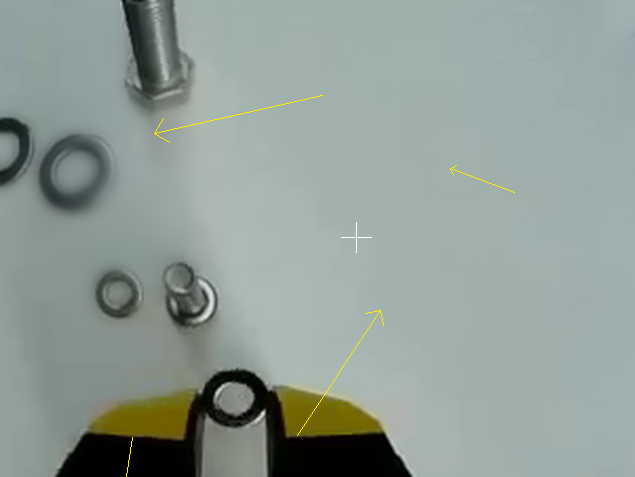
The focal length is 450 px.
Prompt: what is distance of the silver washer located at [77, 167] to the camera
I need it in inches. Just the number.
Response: 7.0

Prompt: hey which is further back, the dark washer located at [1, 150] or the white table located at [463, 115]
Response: white table

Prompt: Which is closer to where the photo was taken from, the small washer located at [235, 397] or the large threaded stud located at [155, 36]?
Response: small washer

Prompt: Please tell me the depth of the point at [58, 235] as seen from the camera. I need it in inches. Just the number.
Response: 6.7

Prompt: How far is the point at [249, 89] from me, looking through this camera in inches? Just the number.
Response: 8.2

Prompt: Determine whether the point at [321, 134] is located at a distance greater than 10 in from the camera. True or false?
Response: False.

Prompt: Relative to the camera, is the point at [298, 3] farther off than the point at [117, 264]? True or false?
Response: True.

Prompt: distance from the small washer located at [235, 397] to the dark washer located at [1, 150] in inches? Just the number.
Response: 6.3

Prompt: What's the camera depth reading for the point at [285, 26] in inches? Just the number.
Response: 8.8

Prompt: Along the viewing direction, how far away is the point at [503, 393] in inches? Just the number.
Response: 7.7

